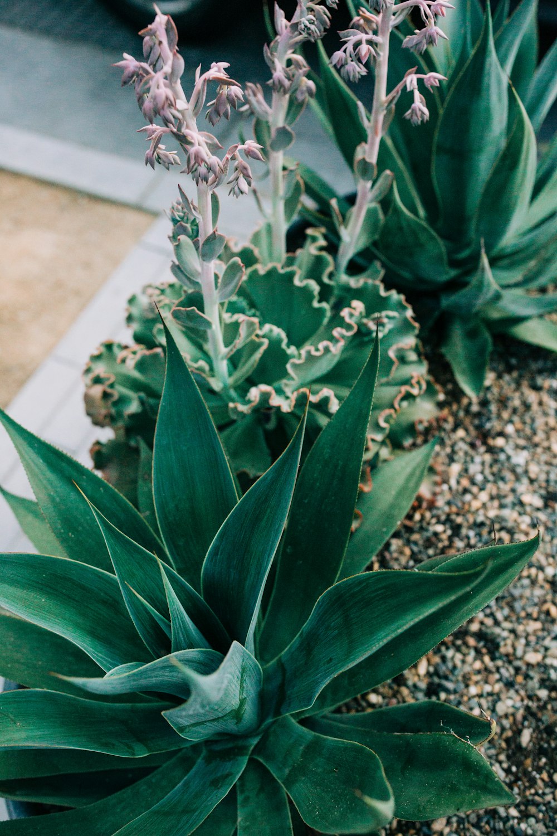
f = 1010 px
The width across the flower stalk at [197, 160] works out to 0.121 meters.
